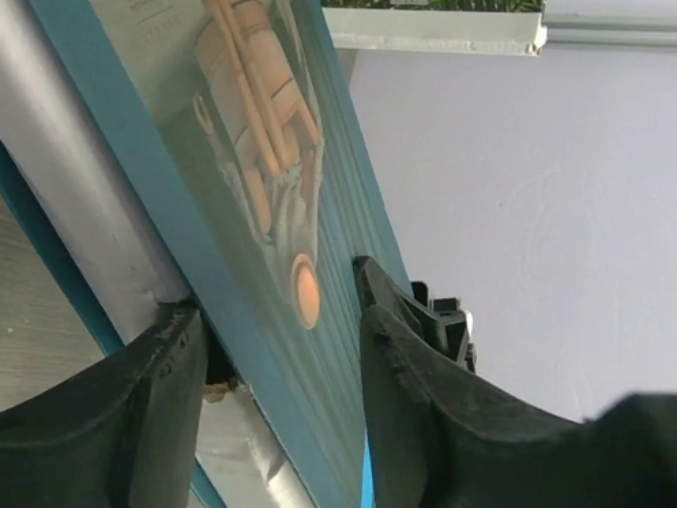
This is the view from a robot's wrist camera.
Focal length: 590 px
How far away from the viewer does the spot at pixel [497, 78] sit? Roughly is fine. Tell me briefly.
I'd say 77 centimetres.

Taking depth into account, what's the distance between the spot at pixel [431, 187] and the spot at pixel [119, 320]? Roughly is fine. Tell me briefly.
Best guess: 65 centimetres.

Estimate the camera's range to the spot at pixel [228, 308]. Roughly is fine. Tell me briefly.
Close to 15 centimetres.

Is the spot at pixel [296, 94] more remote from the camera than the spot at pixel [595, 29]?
no

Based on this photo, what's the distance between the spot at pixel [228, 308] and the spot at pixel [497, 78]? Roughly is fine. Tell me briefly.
Approximately 71 centimetres.

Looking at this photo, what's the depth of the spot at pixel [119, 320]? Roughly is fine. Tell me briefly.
It's roughly 13 centimetres from the lens.

